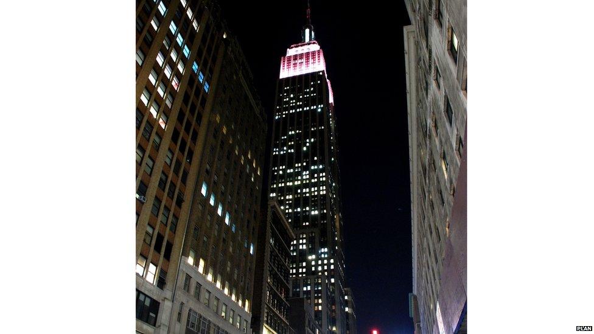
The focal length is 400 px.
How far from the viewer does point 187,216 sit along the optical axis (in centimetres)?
4497

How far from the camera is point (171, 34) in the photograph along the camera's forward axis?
156 feet

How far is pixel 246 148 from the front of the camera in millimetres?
69125

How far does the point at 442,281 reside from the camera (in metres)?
29.2

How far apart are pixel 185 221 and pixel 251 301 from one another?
22.7m

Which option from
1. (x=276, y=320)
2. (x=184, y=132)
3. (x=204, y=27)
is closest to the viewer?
(x=184, y=132)

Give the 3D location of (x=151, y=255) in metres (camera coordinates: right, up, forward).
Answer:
(-13.70, -8.30, 38.00)

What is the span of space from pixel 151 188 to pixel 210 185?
12763 mm

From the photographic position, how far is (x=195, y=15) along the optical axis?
5466cm

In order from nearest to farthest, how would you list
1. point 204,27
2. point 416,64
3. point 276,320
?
point 416,64, point 204,27, point 276,320

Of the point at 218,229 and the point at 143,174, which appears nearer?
the point at 143,174

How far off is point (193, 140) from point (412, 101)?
27.0m

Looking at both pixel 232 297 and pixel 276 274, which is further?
pixel 276 274

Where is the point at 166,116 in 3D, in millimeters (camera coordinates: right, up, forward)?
(-14352, 5554, 44438)

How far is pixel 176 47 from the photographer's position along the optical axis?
158 ft

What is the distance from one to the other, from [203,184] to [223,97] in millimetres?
16248

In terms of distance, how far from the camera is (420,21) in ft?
91.6

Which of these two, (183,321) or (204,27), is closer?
(183,321)

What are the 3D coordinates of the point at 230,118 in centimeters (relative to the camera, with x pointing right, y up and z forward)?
(-1024, 755, 6266)

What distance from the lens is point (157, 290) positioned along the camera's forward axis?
38094 mm

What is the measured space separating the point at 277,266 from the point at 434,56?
62656 millimetres

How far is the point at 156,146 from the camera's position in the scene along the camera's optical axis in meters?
41.9

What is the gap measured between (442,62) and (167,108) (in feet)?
105
